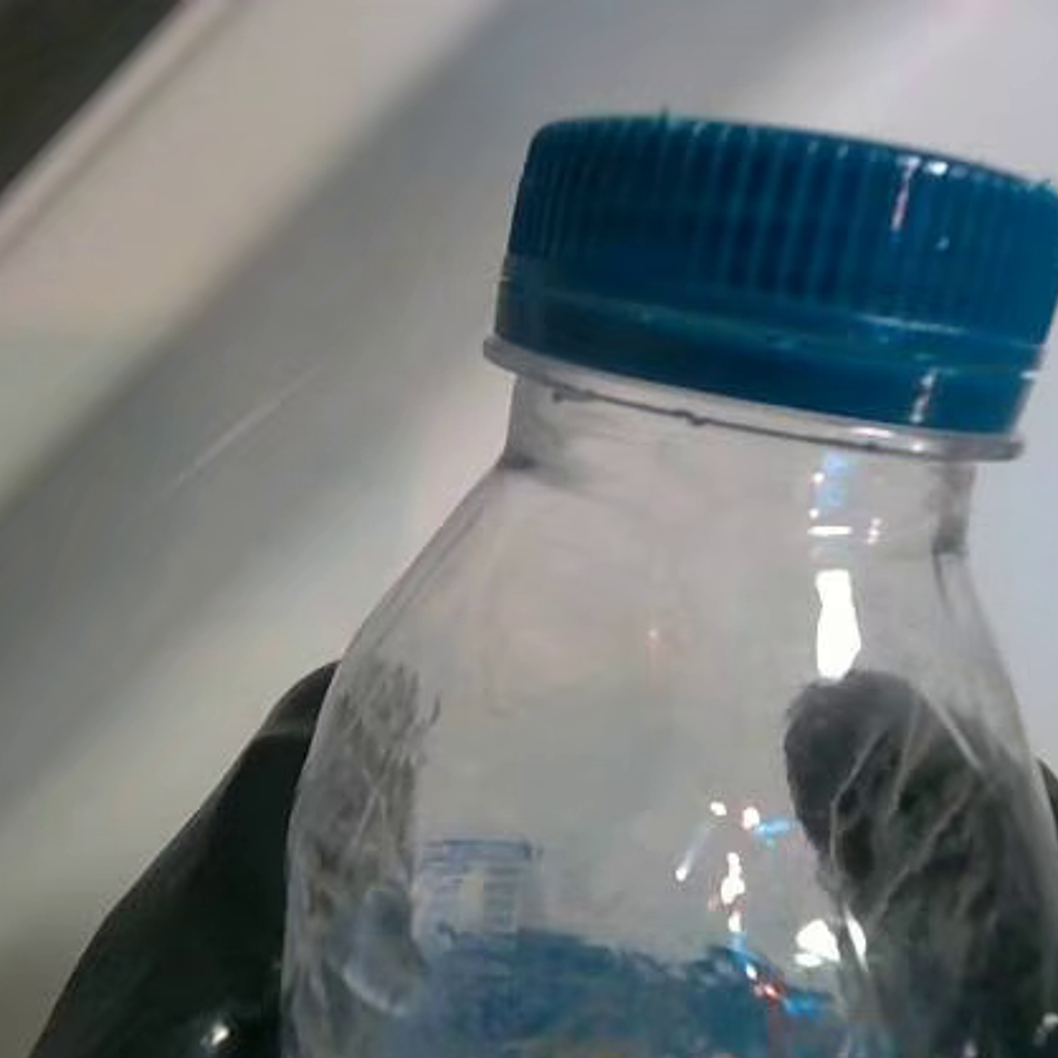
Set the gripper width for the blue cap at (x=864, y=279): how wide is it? 1.5 cm
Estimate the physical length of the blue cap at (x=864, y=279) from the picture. 3.3 cm
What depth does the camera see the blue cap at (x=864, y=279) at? 5.7 cm
